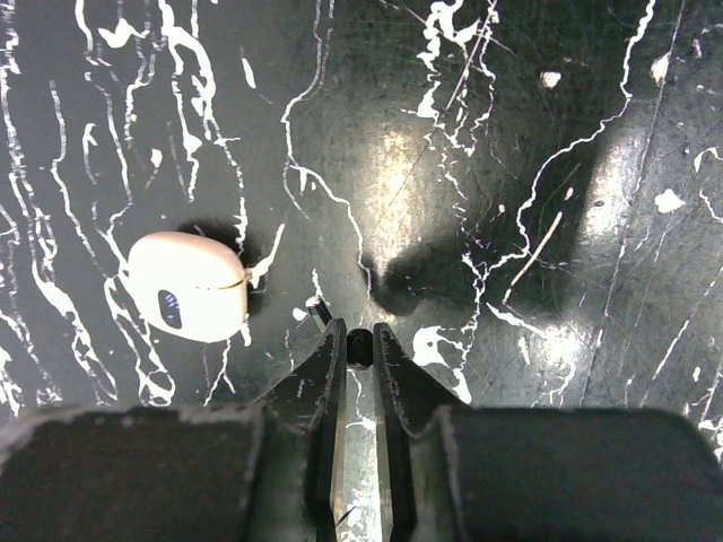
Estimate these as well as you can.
Which one is more distant from the lens: the spot at (491, 29) or the spot at (70, 79)?
spot at (70, 79)
How far do you reckon the spot at (491, 29) is from the spot at (70, 79)? Measure in cm. Leave out the unit.
17.7
quick check: the spot at (420, 96) or the spot at (355, 519) closer to cam?
spot at (420, 96)
Camera-to-spot at (16, 305) range? Measure in cm. Leave out the unit.
26.5
The spot at (532, 99) nearer to the lens than the spot at (192, 113)?
yes
How far is it from the spot at (192, 113) over to the spot at (355, 519)? Measure in cm. Leave out the unit.
20.3
